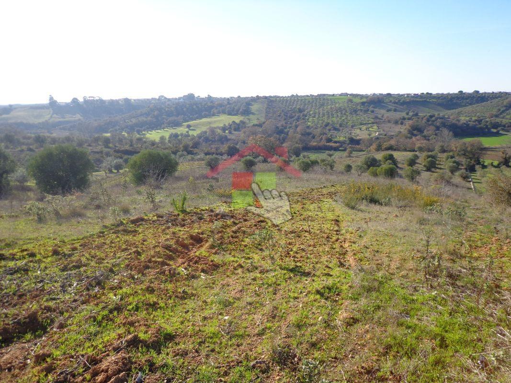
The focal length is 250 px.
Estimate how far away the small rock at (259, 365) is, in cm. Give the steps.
Edge pixels: (251, 362), (269, 369)
Real size ≈ 22.8 cm
Size in pixels = √((269 − 251)² + (369 − 362)²) = 19 px
Distance = focal length × real size ÷ size in pixels = 250 × 22.8 ÷ 19 = 300.0 cm
